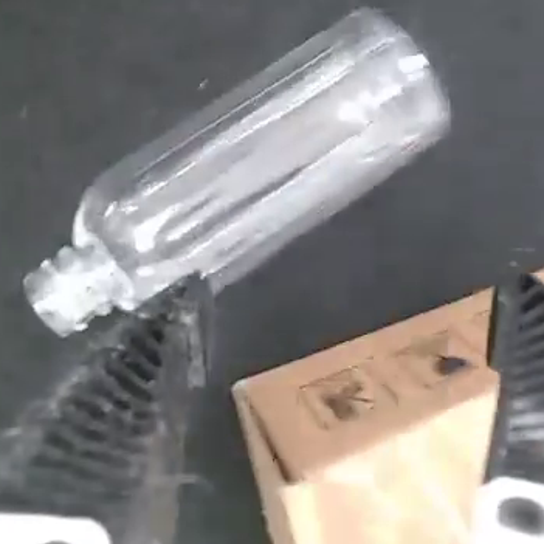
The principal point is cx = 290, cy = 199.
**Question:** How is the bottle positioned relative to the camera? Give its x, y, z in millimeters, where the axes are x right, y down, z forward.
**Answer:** [-21, -2, 193]

